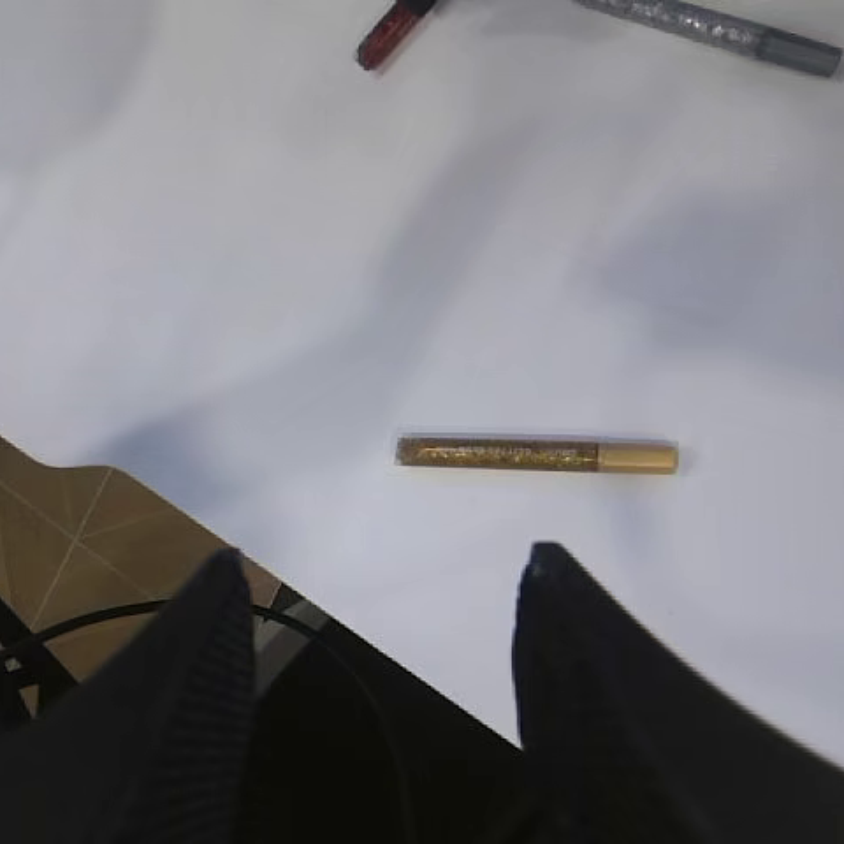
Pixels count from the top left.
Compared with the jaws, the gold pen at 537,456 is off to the right.
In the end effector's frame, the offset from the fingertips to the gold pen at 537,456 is 7.7 cm right, 11.9 cm down and 24.5 cm forward.
